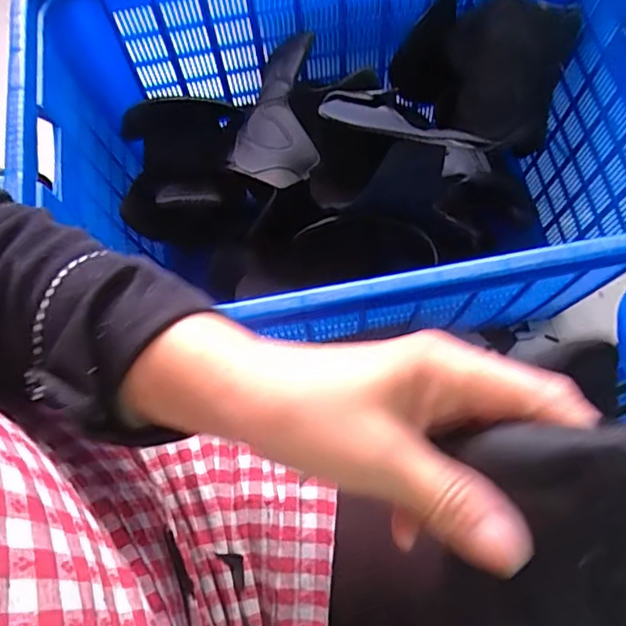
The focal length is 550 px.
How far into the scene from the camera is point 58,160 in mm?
686

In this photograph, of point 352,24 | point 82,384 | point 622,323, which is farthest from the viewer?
point 352,24

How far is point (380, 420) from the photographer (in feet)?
0.654

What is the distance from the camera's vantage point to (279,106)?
0.721 meters

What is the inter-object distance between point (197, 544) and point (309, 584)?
0.075 meters

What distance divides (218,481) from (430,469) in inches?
8.03

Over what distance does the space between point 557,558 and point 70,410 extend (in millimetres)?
199

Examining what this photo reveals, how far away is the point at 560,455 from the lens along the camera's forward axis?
0.173 meters

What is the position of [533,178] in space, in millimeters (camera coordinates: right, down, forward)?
(377, -230, 942)

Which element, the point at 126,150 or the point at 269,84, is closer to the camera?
the point at 269,84

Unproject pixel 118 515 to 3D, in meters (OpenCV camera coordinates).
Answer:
(-0.100, 0.104, 0.282)

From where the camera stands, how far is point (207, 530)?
0.349 meters

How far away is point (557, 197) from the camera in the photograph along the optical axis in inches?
35.02

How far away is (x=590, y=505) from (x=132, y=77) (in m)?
0.858

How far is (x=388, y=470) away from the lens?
0.646ft

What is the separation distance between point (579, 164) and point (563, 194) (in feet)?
0.261

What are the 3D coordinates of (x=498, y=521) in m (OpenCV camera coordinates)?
(0.065, 0.073, 0.194)

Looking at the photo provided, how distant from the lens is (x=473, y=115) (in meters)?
0.793

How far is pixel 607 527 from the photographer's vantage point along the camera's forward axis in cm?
16.7

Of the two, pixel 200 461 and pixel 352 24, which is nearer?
pixel 200 461

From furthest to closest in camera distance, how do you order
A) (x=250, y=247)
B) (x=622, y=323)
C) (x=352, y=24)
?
(x=352, y=24) → (x=250, y=247) → (x=622, y=323)

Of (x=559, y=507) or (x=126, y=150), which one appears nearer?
(x=559, y=507)

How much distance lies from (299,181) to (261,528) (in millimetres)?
474
